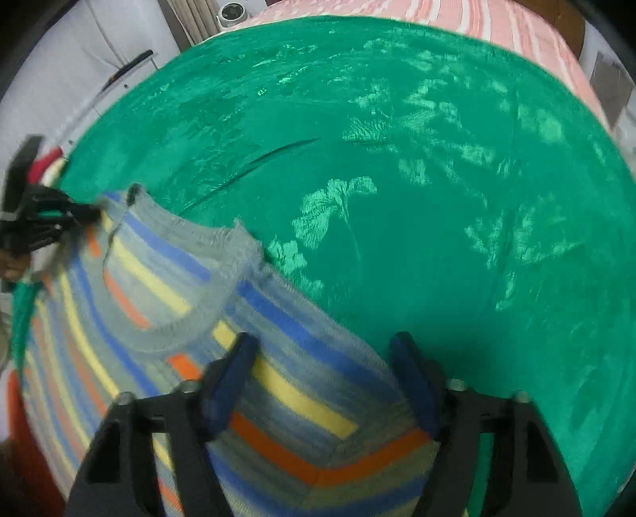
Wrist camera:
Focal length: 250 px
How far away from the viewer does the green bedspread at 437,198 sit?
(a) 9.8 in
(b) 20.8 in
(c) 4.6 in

(c)

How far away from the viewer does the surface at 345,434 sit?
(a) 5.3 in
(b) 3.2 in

(b)

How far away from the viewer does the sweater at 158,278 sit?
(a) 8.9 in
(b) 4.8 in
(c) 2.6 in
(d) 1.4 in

(b)

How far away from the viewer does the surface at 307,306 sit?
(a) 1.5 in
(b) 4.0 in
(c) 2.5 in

(b)

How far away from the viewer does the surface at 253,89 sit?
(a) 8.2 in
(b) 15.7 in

(a)

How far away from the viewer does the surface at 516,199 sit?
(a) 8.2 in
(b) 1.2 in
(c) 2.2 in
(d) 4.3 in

(d)

